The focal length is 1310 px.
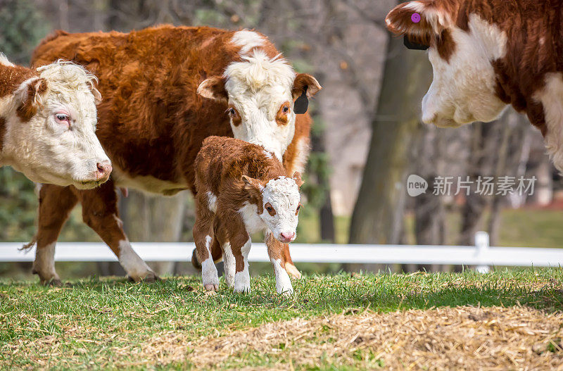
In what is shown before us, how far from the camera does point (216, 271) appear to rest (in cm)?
1134

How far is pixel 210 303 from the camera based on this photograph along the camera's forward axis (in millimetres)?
10289

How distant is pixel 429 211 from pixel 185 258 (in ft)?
51.8

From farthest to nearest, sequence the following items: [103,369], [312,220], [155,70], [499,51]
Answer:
[312,220] → [155,70] → [499,51] → [103,369]

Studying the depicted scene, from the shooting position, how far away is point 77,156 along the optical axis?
11.6 meters

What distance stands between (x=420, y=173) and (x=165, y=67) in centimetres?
1991

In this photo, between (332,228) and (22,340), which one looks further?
(332,228)

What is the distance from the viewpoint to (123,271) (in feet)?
87.2

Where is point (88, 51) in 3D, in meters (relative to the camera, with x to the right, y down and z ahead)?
(-2.16, -1.50, 14.73)

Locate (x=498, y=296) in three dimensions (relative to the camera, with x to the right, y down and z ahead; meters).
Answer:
(1.60, 0.82, 9.66)

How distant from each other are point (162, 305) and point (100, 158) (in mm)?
1797

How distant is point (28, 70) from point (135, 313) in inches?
116

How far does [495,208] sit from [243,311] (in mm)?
24755

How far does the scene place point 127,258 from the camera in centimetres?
1408

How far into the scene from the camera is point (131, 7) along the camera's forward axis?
26.9 metres

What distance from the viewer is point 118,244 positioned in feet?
46.6

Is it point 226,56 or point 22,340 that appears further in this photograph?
point 226,56

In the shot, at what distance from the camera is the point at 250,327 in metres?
8.93

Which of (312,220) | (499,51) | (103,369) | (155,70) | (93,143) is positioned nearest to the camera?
(103,369)

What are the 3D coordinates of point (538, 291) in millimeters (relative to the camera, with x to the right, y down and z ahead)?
(2023, 832, 10367)

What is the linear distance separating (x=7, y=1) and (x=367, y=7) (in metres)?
9.12

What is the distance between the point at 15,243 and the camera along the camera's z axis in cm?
2012

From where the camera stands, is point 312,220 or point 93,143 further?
point 312,220
